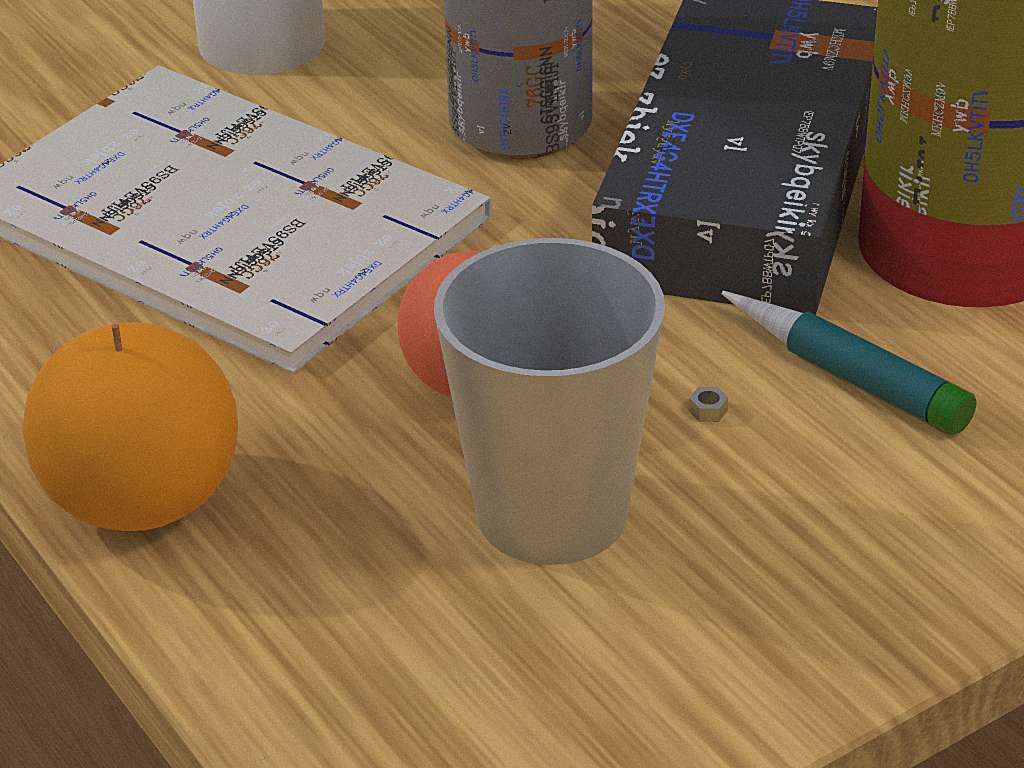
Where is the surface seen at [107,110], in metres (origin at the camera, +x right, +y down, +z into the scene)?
(-0.181, -0.122, 1.053)

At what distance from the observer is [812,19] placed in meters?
1.044

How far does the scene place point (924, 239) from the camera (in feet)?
3.055

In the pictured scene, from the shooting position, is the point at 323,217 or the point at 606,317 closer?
the point at 606,317

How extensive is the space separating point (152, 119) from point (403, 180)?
12.5 centimetres

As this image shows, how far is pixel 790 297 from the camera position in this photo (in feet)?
3.074

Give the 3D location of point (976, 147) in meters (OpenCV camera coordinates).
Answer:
(0.177, -0.090, 0.897)

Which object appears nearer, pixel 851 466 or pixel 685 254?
pixel 851 466

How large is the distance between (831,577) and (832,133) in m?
0.227

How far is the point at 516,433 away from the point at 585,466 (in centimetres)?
2.9

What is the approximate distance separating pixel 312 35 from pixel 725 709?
45.1cm

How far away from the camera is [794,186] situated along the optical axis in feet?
3.090

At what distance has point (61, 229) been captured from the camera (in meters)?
0.981

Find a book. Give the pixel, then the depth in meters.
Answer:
[230, 215], 0.986 meters

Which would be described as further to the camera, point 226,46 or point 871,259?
point 226,46

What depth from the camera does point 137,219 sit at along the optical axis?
0.985 metres

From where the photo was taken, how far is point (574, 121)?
1027 mm

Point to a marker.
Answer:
[865,364]

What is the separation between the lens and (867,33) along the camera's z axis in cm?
103.4
